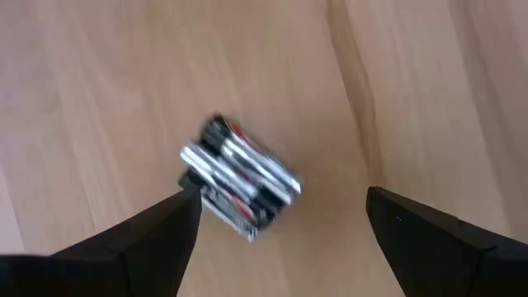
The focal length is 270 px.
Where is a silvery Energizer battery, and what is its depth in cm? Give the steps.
Pixel: (224, 139)
Opposite edges: (205, 125), (300, 193)
Apparent span = sqrt((300 - 205)^2 + (193 - 125)^2) = 117 px
Actual span ≈ 5.0 cm
Depth = focal length * actual span / apparent span = 270 * 5.0 / 117 = 11.5 cm
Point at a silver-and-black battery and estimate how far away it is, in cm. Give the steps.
Pixel: (248, 185)
Opposite edges: (193, 142), (278, 214)
Apparent span = sqrt((278 - 193)^2 + (214 - 142)^2) = 111 px
Actual span ≈ 4.8 cm
Depth = focal length * actual span / apparent span = 270 * 4.8 / 111 = 11.7 cm
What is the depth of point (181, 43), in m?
0.128
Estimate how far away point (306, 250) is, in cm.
12.2
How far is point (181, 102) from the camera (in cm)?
12.9
